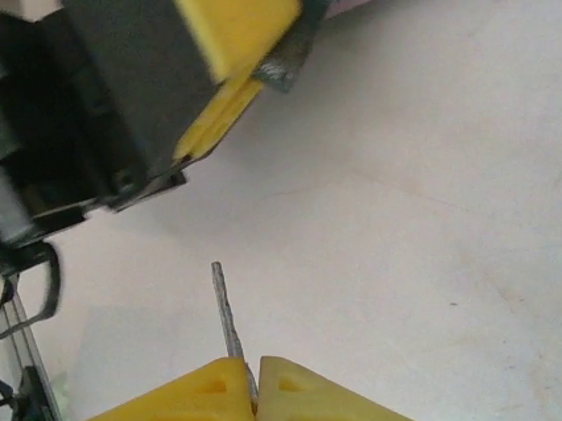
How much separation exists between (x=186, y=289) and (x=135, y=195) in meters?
0.133

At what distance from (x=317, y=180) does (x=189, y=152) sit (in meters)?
0.057

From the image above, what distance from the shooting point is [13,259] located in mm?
186

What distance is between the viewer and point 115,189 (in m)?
0.161

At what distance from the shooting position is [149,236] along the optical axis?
1.096ft

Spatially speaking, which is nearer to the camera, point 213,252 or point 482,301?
point 482,301

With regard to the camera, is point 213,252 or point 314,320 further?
point 213,252

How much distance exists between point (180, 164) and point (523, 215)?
106mm

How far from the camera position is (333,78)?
21.1 centimetres

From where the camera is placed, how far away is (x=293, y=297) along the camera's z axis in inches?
8.39

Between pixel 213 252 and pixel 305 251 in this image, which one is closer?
pixel 305 251

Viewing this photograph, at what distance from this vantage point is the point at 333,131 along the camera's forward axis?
0.680ft

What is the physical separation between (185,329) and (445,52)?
19.2 centimetres

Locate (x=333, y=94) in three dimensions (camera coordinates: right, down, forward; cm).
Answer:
(2.1, -4.7, 21.0)

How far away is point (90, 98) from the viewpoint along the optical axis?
0.514 ft

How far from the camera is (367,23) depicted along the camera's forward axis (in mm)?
199

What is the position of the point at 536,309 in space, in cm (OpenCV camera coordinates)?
(6.5, 2.5, 13.7)
